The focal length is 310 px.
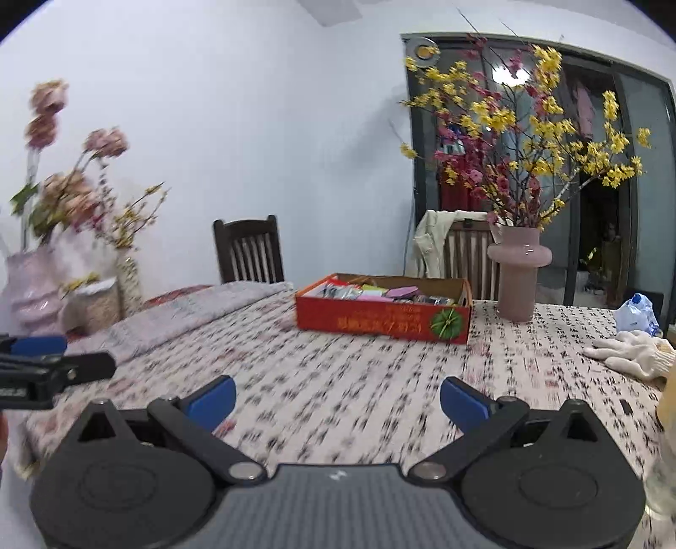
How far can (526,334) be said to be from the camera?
0.533m

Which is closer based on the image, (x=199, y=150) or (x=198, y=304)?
(x=198, y=304)

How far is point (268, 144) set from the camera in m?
1.395

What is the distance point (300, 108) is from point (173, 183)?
3.553ft

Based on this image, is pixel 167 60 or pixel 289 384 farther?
pixel 167 60

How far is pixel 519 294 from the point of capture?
58.9 centimetres

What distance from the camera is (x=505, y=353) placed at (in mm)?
466

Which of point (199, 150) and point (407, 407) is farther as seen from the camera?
point (199, 150)

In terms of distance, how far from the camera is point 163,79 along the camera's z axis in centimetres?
75.8

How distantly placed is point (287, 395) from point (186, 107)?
3.624 feet

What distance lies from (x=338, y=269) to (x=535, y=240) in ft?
5.500

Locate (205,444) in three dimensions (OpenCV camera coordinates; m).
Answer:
(-0.031, 0.032, 0.063)

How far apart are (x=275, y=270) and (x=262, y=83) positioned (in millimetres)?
975

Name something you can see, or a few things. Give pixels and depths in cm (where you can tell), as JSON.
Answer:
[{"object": "tablecloth", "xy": [338, 380], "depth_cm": 42.4}, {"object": "pale jacket", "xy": [431, 243], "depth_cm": 136.6}, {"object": "pink glass vase", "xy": [519, 274]}, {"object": "shallow red cardboard box", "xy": [382, 323], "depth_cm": 55.2}]

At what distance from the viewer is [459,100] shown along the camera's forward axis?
1.922 ft

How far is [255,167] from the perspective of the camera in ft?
4.353

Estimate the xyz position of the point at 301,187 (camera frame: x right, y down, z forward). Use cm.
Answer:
(-22.8, -68.4, 174.1)

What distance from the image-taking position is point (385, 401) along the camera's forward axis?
0.368m
